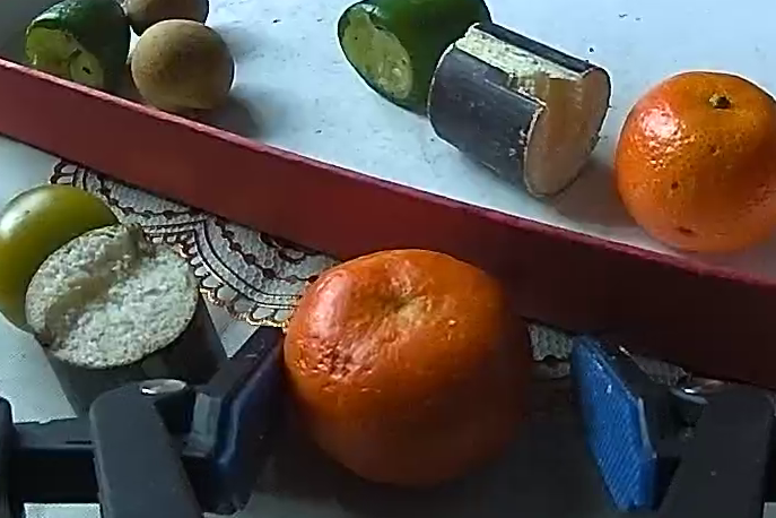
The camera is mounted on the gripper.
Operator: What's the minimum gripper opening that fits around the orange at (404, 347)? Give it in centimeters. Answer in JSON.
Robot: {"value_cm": 4.0}
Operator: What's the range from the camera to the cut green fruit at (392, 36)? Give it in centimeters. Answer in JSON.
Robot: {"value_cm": 22.0}
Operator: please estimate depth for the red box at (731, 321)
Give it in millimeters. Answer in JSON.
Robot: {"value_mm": 146}
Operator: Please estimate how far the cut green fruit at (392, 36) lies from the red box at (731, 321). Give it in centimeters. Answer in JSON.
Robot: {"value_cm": 11.6}
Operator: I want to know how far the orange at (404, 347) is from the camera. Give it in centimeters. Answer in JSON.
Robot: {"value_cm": 13.3}
